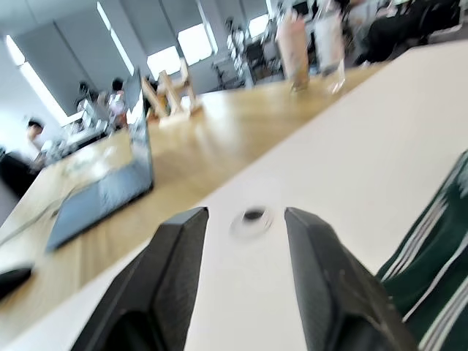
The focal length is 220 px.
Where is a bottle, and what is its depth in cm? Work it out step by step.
Location: (327, 28)
Opposite edges: (316, 47), (342, 45)
Span in pixels = √((342 − 316)² + (47 − 45)²) = 26 px
True span ≈ 6.3 cm
Depth = focal length × true span ÷ span in pixels = 220 × 6.3 ÷ 26 = 53.3 cm
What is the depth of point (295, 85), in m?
0.70
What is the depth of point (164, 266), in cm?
6.1
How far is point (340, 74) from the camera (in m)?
0.57
